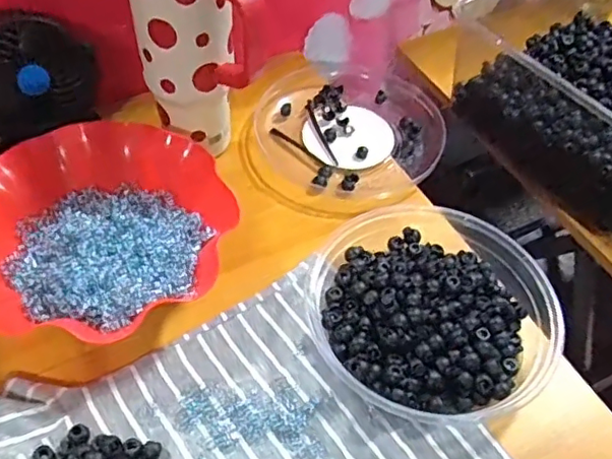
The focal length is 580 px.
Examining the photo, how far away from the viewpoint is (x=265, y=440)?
0.424m

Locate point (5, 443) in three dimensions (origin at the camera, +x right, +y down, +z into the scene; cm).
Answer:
(-22.1, 15.7, 40.2)

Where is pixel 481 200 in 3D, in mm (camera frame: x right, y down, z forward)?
(391, -61, 1329)

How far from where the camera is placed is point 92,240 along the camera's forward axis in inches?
18.65

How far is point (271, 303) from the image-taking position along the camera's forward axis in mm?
503

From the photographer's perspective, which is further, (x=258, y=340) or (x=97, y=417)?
(x=258, y=340)

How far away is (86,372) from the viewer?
0.454 meters

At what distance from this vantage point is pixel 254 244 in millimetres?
548

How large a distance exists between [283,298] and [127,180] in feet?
0.622

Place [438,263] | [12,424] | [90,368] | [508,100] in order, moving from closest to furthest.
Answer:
[12,424], [90,368], [438,263], [508,100]

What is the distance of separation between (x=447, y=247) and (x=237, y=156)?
239 mm

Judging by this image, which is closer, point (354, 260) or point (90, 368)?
point (90, 368)

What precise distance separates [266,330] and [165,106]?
0.243 m

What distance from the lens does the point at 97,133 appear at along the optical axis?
546 mm

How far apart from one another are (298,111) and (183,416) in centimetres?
37.1

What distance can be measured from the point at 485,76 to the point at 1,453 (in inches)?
24.99

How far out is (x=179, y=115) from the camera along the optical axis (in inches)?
22.63

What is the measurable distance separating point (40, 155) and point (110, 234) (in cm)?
11.8

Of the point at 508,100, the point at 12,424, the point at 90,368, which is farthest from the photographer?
the point at 508,100

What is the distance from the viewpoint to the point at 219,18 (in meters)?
0.499

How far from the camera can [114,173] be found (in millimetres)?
549

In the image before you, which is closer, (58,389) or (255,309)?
(58,389)

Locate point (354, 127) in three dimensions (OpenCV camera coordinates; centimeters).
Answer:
(5.2, -11.0, 65.2)
